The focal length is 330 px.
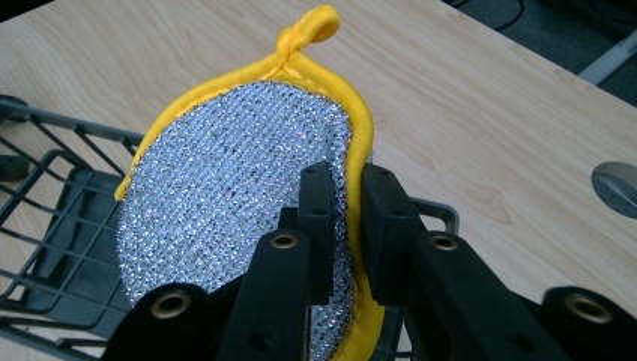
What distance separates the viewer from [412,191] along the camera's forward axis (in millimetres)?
251

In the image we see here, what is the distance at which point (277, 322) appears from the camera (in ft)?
0.168

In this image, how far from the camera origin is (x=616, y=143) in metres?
0.268

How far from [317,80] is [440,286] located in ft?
0.294

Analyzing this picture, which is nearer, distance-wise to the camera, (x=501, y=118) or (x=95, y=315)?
(x=95, y=315)

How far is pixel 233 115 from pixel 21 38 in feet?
1.240

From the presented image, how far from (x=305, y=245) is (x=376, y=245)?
0.020m

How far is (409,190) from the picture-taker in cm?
25.2

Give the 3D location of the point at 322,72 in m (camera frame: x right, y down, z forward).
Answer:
(0.002, -0.041, 0.124)

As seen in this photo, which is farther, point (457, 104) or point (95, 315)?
point (457, 104)

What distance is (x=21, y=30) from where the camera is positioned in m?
0.347

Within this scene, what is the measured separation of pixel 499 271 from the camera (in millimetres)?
221

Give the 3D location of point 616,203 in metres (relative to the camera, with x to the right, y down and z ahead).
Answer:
(0.231, 0.018, 0.251)

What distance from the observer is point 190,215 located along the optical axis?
0.359ft

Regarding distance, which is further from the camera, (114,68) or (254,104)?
(114,68)

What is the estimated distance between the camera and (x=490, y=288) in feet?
0.191

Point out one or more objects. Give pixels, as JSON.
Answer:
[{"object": "dark wire basket", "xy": [45, 218]}]

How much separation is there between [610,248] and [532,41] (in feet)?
4.481
